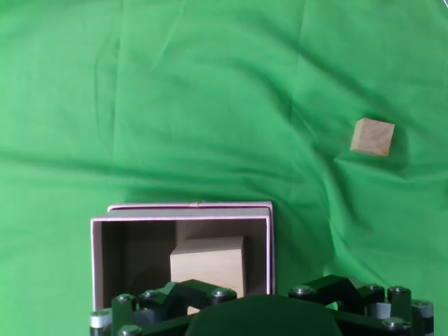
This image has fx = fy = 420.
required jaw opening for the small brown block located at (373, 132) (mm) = 35
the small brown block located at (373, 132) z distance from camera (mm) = 399
